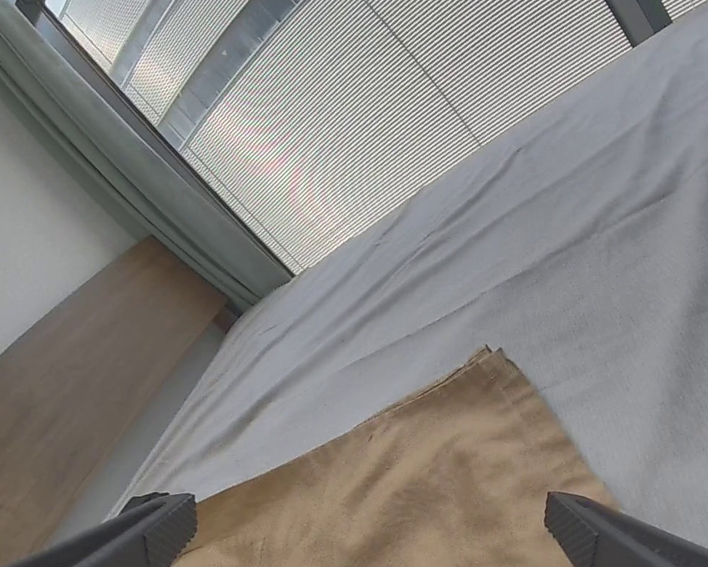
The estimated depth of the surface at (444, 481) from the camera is 216 mm.
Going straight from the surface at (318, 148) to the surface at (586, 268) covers 1017 mm.
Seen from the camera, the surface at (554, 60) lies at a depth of 888 mm.
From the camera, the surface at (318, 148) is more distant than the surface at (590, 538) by 1105 mm.
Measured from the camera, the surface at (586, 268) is 298 mm away.
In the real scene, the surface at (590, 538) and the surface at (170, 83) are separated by 1512 mm, point to point.
